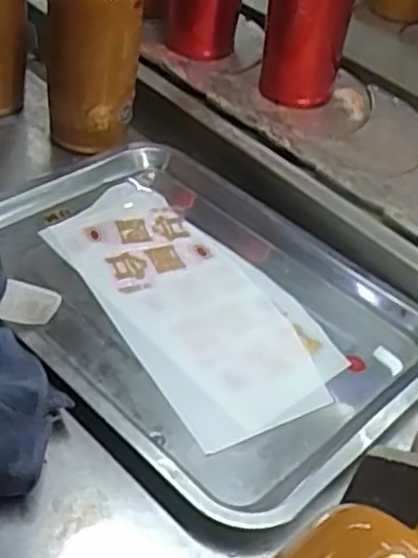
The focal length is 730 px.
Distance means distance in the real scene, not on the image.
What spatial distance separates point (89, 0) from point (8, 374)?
366 mm

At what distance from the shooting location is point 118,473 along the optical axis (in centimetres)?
44.6

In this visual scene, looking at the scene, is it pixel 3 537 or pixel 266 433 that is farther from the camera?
pixel 266 433

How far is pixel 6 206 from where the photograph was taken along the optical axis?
0.603m

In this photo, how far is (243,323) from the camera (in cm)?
56.5

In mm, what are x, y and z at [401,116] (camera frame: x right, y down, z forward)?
(204, -172, 791)

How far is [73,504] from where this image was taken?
0.424 metres

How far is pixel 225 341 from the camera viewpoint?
21.62 inches

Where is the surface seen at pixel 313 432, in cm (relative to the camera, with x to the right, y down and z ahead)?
(7.0, 10.3, 49.6)

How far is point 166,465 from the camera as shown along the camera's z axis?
17.36 inches

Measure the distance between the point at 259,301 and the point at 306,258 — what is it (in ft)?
0.238

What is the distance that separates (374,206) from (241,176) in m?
0.121

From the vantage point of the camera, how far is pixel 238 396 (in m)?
0.511

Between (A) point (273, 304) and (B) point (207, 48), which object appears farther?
(B) point (207, 48)

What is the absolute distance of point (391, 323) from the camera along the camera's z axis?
57.8 centimetres

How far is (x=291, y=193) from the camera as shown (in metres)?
0.649

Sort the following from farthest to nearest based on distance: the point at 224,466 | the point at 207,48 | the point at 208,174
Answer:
the point at 207,48
the point at 208,174
the point at 224,466

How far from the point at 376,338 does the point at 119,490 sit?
0.781ft

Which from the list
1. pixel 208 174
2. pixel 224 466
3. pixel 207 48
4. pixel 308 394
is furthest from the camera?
pixel 207 48

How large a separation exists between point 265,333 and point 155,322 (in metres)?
0.084

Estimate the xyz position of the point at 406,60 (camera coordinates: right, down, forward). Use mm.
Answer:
(221, -244, 834)

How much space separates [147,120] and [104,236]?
18.1 centimetres

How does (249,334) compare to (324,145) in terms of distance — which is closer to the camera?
(249,334)
